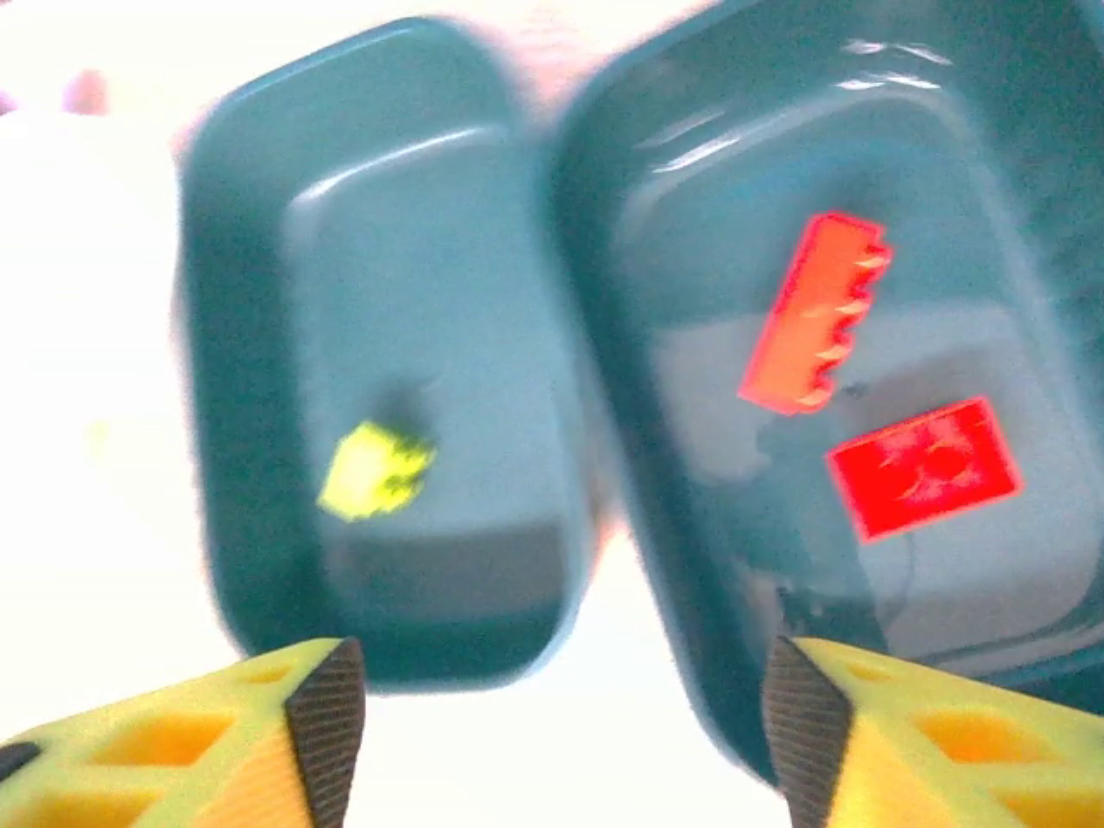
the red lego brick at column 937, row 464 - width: 3 centimetres.
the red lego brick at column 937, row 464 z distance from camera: 22 centimetres.
